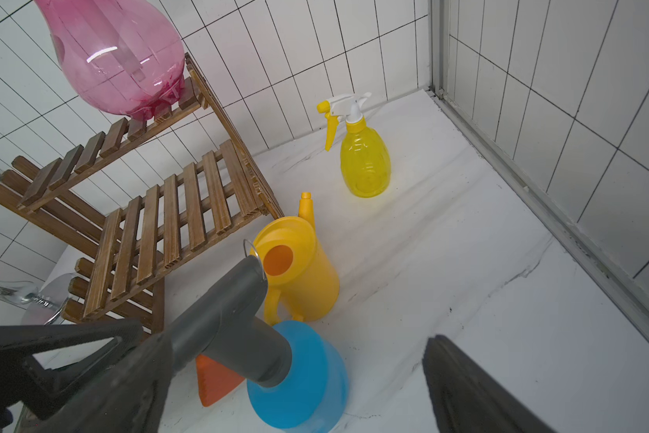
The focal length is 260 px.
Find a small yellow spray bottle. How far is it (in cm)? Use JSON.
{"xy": [364, 155], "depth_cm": 43.0}
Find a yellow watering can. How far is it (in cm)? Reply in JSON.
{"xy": [302, 274], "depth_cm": 30.7}
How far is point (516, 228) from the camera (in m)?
0.366
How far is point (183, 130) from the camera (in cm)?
70.8
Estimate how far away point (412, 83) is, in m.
0.657
